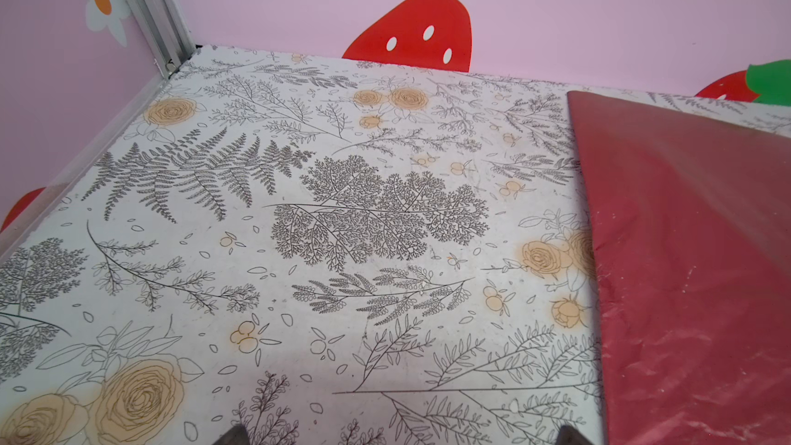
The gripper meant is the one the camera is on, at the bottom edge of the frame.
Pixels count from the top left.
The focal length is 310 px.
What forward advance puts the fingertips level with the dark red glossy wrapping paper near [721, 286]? 110 millimetres
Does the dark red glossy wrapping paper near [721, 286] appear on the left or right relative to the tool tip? right
